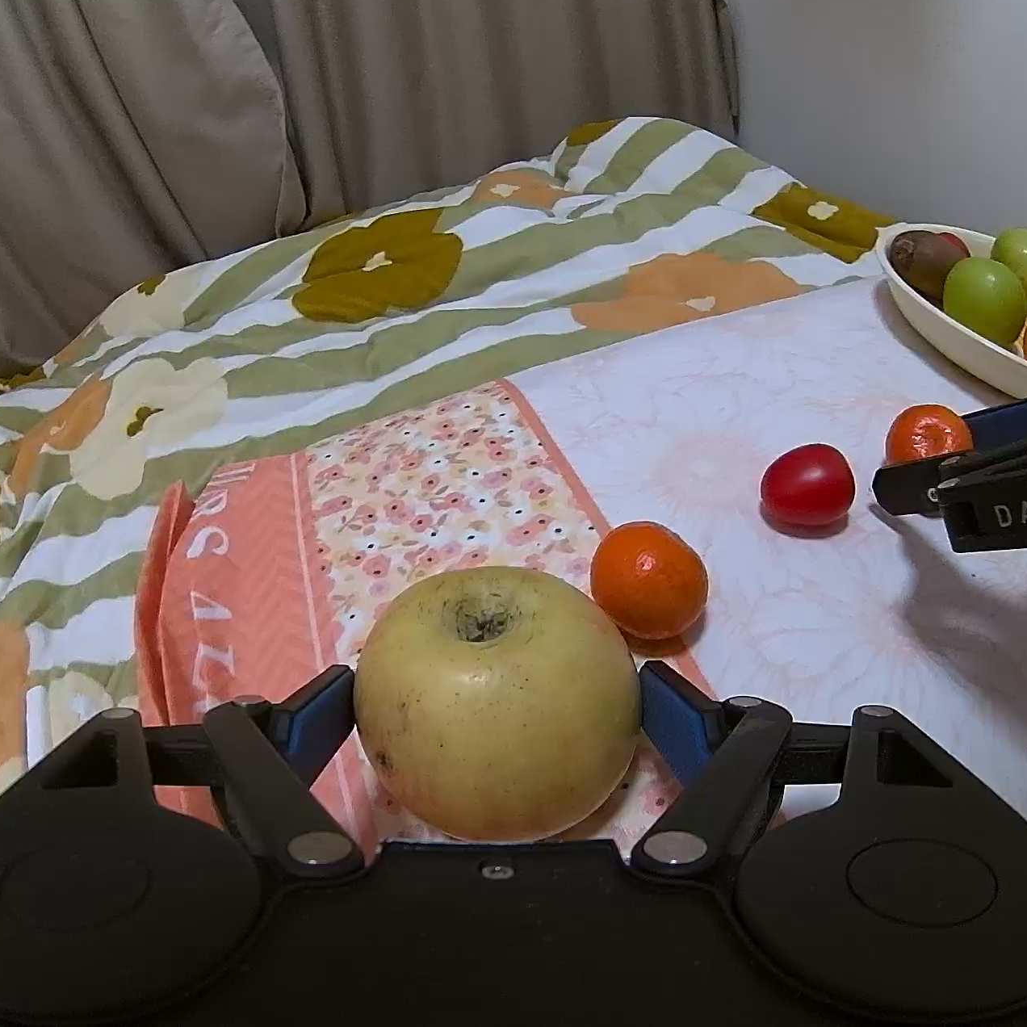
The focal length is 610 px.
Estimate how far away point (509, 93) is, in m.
1.045
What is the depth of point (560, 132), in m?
1.141
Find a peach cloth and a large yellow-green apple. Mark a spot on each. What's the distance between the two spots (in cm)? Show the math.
Peach cloth: pixel (217, 559), depth ≈ 23.9 cm
Large yellow-green apple: pixel (497, 700), depth ≈ 11.6 cm
Difference across the image ≈ 12.2 cm
Depth difference = 23.9 − 11.6 = 12.3 cm
Distance = √(difference across the image² + depth difference²) = √(12.2² + 12.3²) = 17.3 cm
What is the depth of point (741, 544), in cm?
20.6
